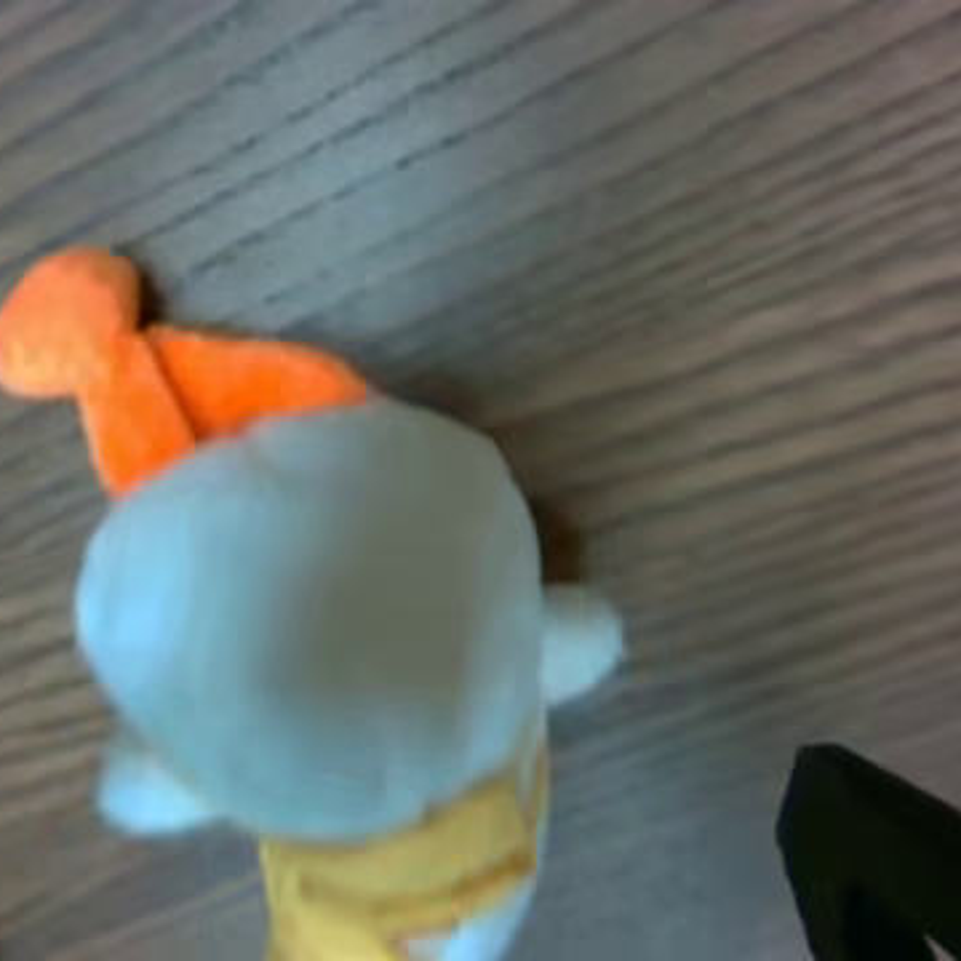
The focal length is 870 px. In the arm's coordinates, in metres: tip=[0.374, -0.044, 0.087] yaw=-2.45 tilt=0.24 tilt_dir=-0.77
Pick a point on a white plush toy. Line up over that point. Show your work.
White plush toy: at (340, 650)
Going straight down, the gripper lands at: (363, 687)
Gap right in the image ≈ -0.003 m
Gap up in the image ≈ 0.005 m
Image right, in the arm's axes = (cos(yaw), sin(yaw)) = (cos(-2.45), sin(-2.45)) = (-0.770, -0.638)
Image up, in the arm's axes = (-sin(yaw), cos(yaw)) = (0.638, -0.770)
Move = gap right * image right + gap up * image up = -0.003 * (-0.770, -0.638) + 0.005 * (0.638, -0.770) = (0.005, -0.002) m
New position = tip + move = (0.374, -0.044) + (0.005, -0.002) = (0.379, -0.046) m
Distance to move = sqrt(0.005^2 + (-0.002)^2) = 0.005 m
Lined up before moving (within 0.02 m)? 0.005 < 0.02, so yes
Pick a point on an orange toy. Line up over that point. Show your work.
Orange toy: at (166, 385)
Going straight down, the gripper lands at: (363, 687)
Gap right in the image ≈ -0.039 m
Gap up in the image ≈ 0.038 m
Image right, in the arm's axes = (cos(yaw), sin(yaw)) = (cos(-2.45), sin(-2.45)) = (-0.770, -0.638)
Image up, in the arm's axes = (-sin(yaw), cos(yaw)) = (0.638, -0.770)
Move = gap right * image right + gap up * image up = -0.039 * (-0.770, -0.638) + 0.038 * (0.638, -0.770) = (0.054, -0.004) m
New position = tip + move = (0.374, -0.044) + (0.054, -0.004) = (0.428, -0.048) m
Distance to move = sqrt(0.054^2 + (-0.004)^2) = 0.054 m
Lined up before moving (within 0.02 m)? 0.054 >= 0.02, so no
